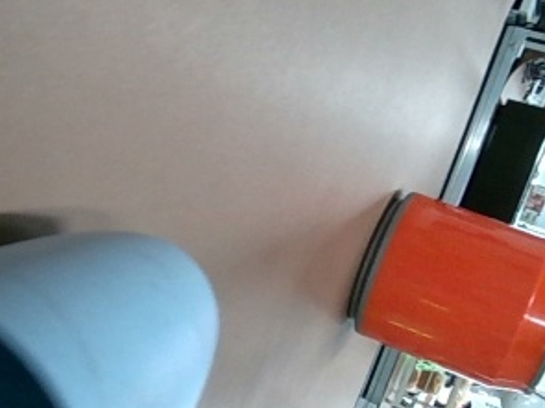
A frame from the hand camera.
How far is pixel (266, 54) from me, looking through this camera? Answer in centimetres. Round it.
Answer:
Roughly 34 centimetres from the viewpoint.
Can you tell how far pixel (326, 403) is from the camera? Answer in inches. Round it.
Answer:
The depth is 38 inches.
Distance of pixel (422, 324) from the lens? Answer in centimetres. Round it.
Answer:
It's 80 centimetres away.
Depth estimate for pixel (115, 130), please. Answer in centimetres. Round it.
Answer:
Roughly 23 centimetres.
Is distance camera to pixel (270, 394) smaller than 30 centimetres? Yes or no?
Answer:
No
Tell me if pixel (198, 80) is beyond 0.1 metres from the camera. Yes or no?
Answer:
Yes
